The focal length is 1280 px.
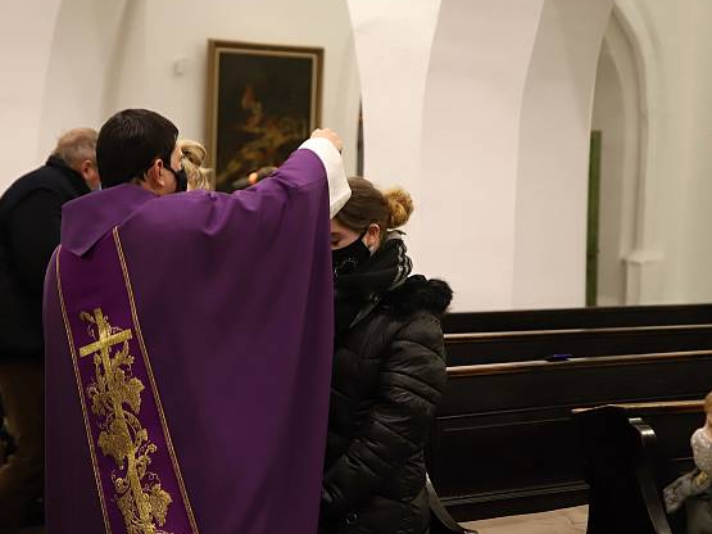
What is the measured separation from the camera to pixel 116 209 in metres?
3.31

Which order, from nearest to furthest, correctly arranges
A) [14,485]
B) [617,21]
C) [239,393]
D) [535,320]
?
[239,393] → [14,485] → [535,320] → [617,21]

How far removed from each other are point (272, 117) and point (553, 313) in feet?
20.9

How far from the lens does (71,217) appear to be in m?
3.39

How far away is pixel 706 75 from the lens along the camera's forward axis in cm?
1114

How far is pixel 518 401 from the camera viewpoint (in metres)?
4.54

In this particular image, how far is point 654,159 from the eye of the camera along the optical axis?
11563mm

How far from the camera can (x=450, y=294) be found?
133 inches

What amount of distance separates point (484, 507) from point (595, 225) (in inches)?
334

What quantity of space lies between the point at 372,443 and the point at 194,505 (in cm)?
48

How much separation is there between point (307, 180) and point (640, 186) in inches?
354

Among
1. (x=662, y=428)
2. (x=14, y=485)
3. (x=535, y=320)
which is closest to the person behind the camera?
(x=662, y=428)

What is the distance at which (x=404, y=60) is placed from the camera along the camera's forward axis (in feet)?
20.9

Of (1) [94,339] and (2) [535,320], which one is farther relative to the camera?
(2) [535,320]

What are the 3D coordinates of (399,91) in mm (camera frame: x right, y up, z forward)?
(219, 879, 6413)

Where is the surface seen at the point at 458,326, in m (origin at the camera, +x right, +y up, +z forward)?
(0.46, -0.26, 5.70)

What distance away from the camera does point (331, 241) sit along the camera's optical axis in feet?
11.4

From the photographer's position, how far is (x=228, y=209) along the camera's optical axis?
3246 mm

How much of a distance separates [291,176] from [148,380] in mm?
640

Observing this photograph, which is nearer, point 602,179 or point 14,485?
point 14,485

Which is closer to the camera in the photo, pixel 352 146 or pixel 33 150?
pixel 33 150

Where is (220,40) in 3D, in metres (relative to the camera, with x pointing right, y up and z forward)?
(-1.24, 2.07, 11.65)

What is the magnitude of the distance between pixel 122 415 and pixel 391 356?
2.36 ft
